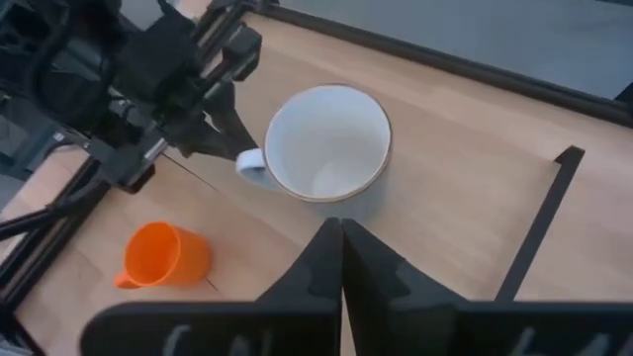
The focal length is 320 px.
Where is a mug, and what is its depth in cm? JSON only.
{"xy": [165, 257], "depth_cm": 49.3}
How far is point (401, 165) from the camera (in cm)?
33.1
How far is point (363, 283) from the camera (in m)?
0.074
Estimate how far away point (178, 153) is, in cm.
59.3
